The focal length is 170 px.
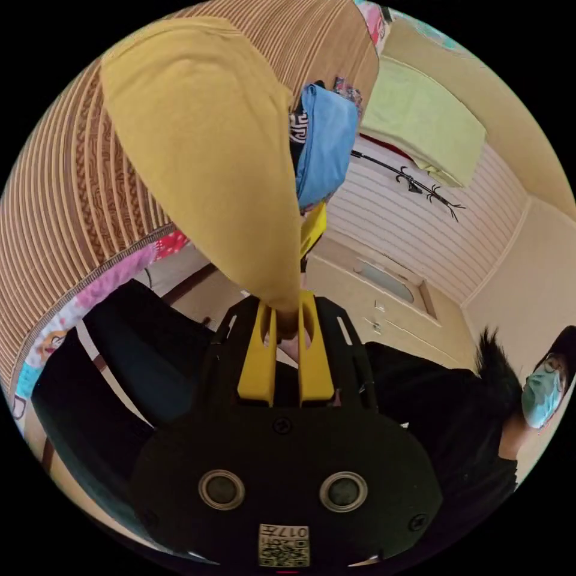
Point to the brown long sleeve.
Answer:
(204, 137)

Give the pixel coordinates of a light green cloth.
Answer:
(426,119)

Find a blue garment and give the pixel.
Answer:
(326, 150)

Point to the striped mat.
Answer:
(65, 180)

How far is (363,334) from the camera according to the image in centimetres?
110.8
